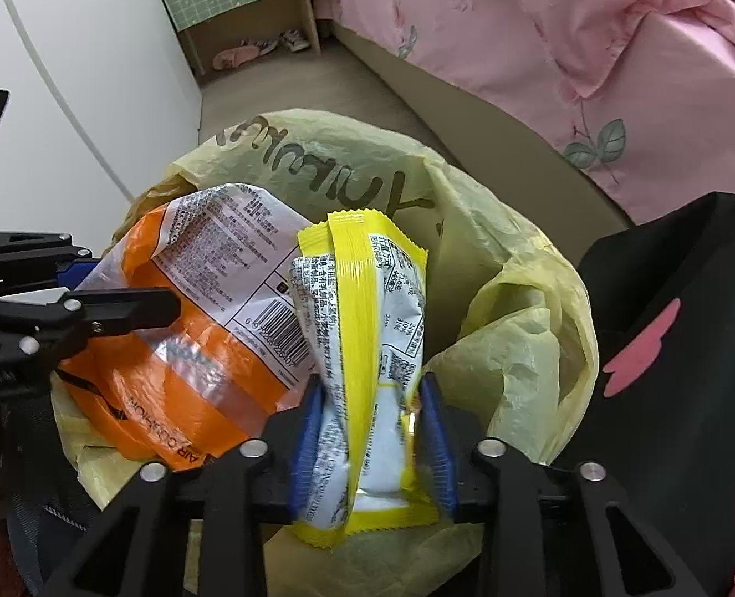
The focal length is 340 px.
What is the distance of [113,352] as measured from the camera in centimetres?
12.4

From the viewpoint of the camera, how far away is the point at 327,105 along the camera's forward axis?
102.6 cm

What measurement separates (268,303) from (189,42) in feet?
5.593

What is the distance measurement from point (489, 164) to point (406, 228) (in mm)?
590

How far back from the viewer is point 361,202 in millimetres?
161

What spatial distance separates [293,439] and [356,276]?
0.053m

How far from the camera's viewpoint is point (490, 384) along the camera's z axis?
0.350 feet

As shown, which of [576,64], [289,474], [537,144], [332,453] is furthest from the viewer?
[537,144]

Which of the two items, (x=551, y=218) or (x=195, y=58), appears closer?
(x=551, y=218)

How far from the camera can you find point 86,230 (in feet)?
1.136

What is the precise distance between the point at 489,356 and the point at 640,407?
0.220 feet

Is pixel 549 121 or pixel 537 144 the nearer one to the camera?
pixel 549 121

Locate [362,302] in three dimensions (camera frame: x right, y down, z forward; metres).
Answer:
(-0.001, 0.001, 0.107)

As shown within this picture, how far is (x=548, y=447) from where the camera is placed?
3.76 inches

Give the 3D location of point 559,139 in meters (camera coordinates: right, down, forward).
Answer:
(0.275, -0.229, 0.400)

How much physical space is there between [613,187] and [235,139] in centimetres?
43.5

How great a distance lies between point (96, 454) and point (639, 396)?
0.743 feet

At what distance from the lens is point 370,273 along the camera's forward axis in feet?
0.360

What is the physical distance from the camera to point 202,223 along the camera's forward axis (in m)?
0.136

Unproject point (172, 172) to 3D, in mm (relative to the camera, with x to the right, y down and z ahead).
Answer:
(-101, -65, 148)

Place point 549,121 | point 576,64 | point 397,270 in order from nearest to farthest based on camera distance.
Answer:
point 397,270 < point 576,64 < point 549,121

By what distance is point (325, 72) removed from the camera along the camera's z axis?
1148 mm

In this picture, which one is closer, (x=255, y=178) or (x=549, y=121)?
(x=255, y=178)
